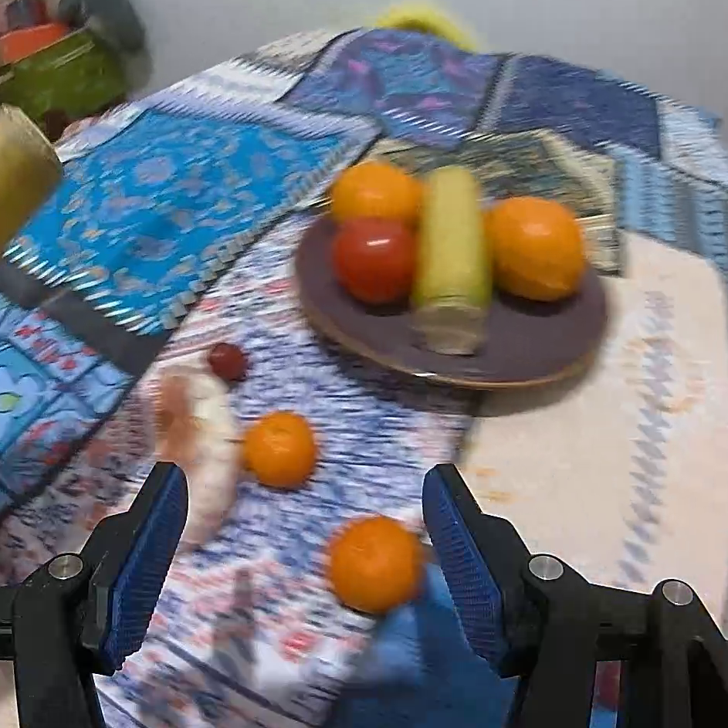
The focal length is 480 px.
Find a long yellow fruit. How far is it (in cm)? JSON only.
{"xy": [0, 172], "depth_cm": 11.6}
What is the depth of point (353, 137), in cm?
40.0
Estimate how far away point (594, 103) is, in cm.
39.7
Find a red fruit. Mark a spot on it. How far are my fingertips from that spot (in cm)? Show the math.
Where the fingertips would meet: at (305, 489), depth ≈ 12.9 cm
Red fruit: at (374, 252), depth ≈ 23.6 cm
Forward = object depth − fingertip depth = 23.6 − 12.9 = 10.7 cm
Right of the fingertips ≈ 3.5 cm
Down from the fingertips ≈ -9.0 cm
Distance = √(forward² + right² + down²) = √(10.7² + 3.5² + (-9.0)²) = 14.4 cm
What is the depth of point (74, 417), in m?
0.235
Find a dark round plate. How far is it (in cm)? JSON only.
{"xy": [536, 343], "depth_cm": 23.2}
